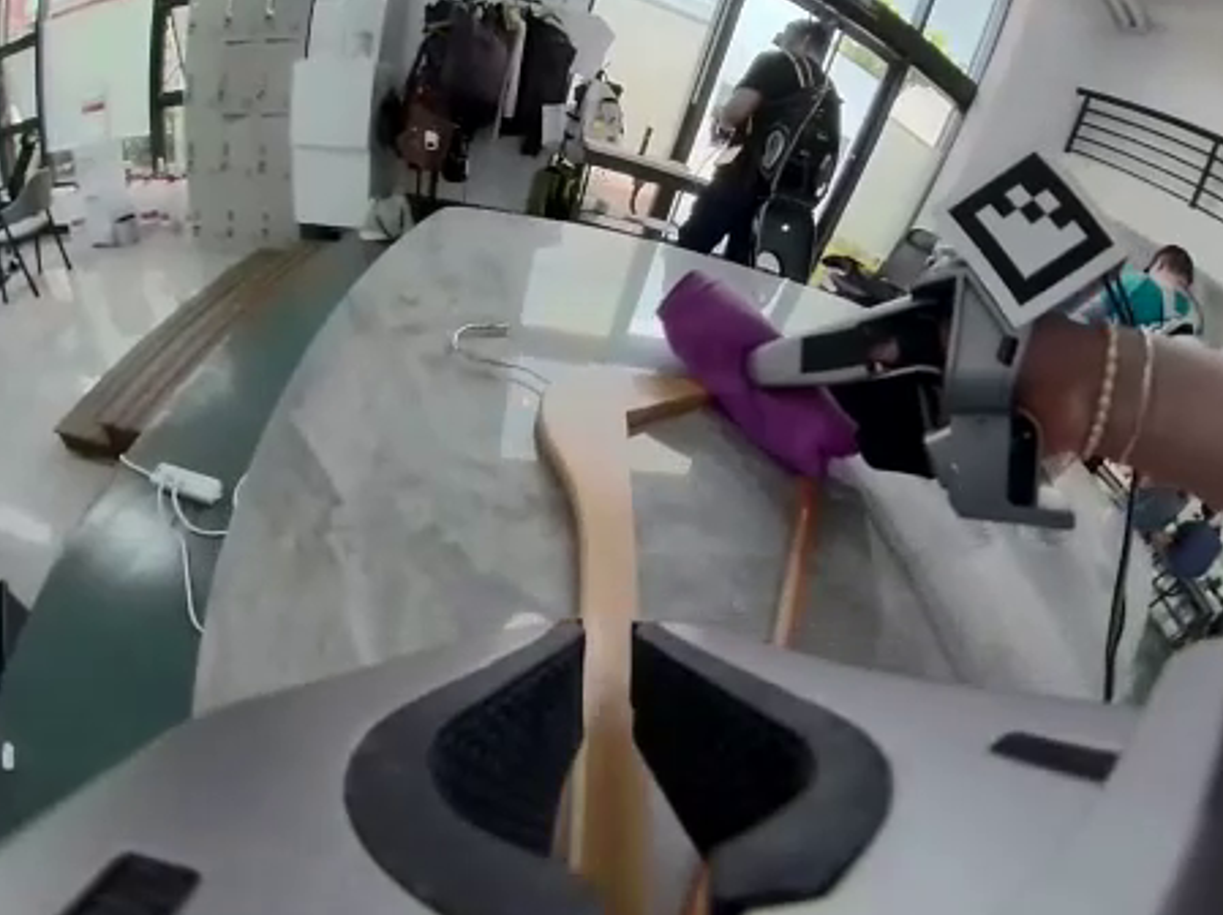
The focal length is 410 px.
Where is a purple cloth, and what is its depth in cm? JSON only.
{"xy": [709, 322], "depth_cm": 25.0}
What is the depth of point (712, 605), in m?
0.154
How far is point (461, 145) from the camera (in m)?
1.941
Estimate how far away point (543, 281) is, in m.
0.349
